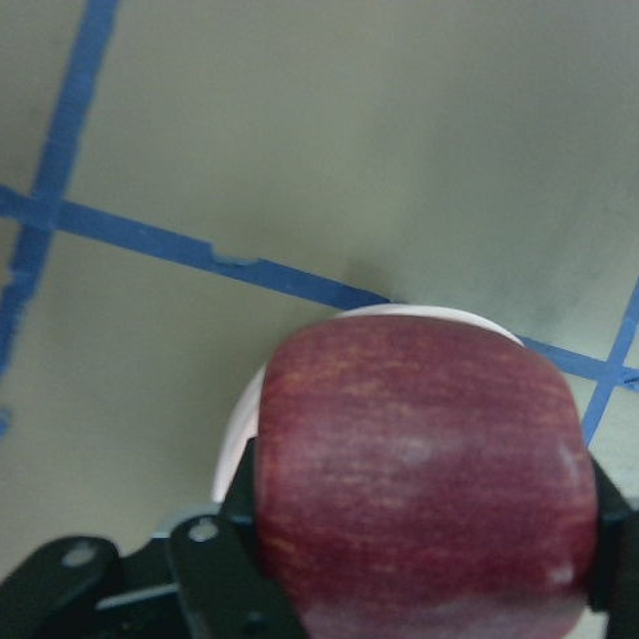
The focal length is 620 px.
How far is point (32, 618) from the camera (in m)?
0.09
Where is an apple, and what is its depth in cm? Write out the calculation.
Position in the image: (426, 465)
Edge pixels: (254, 471), (593, 471)
Span in the image = 593 - 254 = 339 px
Real span ≈ 6.6 cm
Depth = focal length * real span / span in the image = 620 * 6.6 / 339 = 12.1 cm
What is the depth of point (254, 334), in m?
0.23
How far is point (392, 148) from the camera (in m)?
0.23
